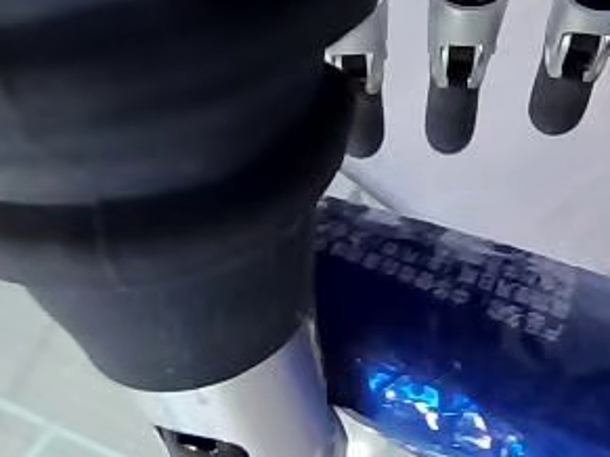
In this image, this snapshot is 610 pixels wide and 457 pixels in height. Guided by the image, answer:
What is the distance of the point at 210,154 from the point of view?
0.06 meters

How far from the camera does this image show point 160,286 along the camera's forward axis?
7.0 cm

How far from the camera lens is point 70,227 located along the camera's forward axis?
6.5cm

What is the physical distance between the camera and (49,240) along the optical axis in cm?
6.6

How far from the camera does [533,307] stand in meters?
0.10

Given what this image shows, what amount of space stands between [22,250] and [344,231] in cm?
6.4

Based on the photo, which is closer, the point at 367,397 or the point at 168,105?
the point at 168,105

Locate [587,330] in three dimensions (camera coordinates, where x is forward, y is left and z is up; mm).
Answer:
(99, -46, -17)

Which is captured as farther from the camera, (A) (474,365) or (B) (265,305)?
(A) (474,365)

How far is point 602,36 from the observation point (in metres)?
0.14

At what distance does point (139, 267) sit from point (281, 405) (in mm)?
34

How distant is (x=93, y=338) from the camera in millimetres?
80

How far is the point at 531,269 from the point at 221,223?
0.07 metres

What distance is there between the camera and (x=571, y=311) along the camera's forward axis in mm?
103

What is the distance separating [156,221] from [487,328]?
0.06m

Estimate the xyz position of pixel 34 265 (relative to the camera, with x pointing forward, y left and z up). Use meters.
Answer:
(0.068, 0.027, -0.004)

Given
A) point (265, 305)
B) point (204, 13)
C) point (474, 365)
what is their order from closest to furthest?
point (204, 13)
point (265, 305)
point (474, 365)

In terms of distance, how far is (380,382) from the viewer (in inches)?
4.28

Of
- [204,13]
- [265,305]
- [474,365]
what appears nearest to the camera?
[204,13]

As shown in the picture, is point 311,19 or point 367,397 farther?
point 367,397

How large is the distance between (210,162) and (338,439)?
0.196 ft

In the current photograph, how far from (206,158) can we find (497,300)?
2.50 inches

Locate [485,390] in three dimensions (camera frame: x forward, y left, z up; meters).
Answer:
(0.100, -0.029, -0.027)
